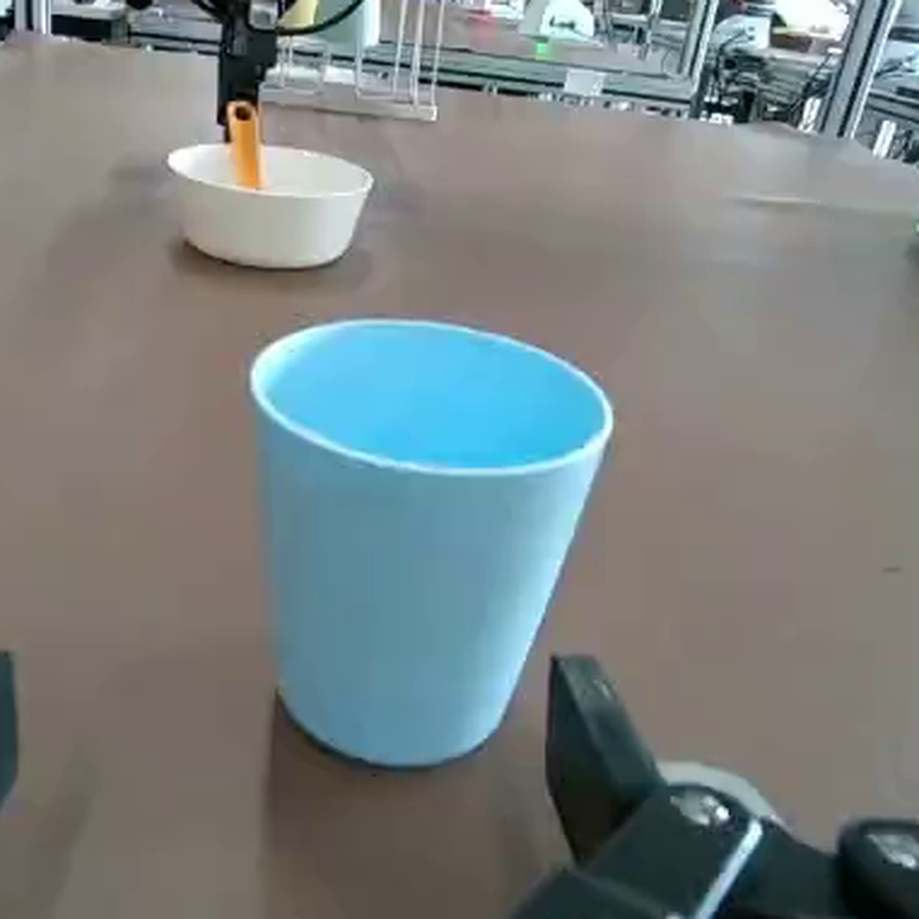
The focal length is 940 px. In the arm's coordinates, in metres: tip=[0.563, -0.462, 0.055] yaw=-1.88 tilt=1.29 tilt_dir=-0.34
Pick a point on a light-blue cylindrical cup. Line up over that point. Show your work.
Light-blue cylindrical cup: at (432, 563)
Where the gripper would land: (264, 906)
Offset right in the image ≈ 0.025 m
Offset up in the image ≈ 0.026 m
Image right, in the arm's axes = (cos(yaw), sin(yaw)) = (cos(-1.88), sin(-1.88)) = (-0.304, -0.953)
Image up, in the arm's axes = (-sin(yaw), cos(yaw)) = (0.953, -0.304)
Move = offset right · image right + offset up · image up = 0.025 · (-0.304, -0.953) + 0.026 · (0.953, -0.304) = (0.017, -0.032) m
Target = tip + move = (0.563, -0.462) + (0.017, -0.032) = (0.580, -0.494) m
Length of the move = √(0.017² + (-0.032)²) = 0.036 m
Lined up to begin with (within 0.02 m)? 0.036 ≥ 0.02, so no
